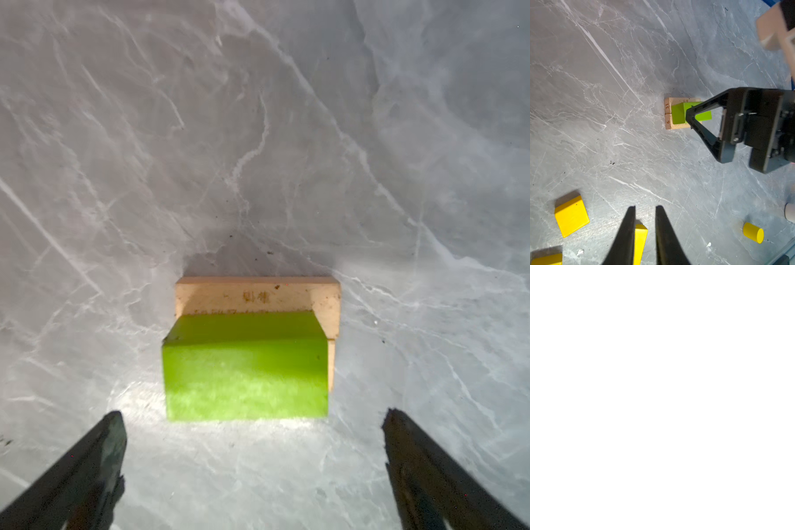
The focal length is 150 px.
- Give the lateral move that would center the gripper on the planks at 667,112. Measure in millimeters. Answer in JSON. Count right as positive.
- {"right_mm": 40}
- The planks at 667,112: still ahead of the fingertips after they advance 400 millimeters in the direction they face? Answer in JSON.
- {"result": false}
